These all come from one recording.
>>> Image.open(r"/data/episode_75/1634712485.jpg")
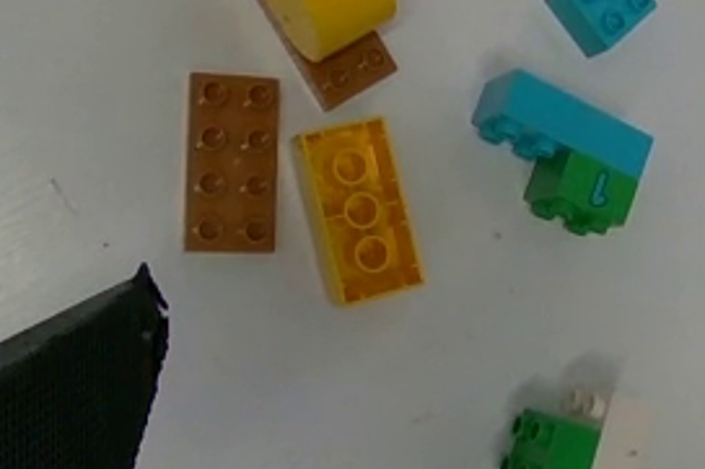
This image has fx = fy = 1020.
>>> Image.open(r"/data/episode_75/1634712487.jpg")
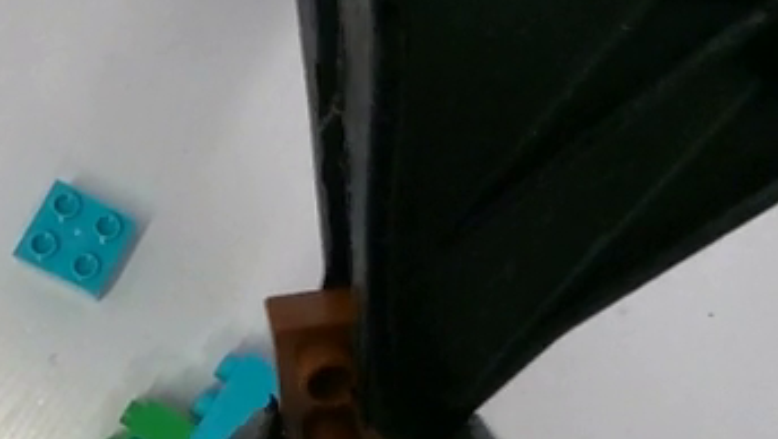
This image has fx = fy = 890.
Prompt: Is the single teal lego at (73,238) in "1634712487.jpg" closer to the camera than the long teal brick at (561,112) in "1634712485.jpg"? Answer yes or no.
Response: Yes.

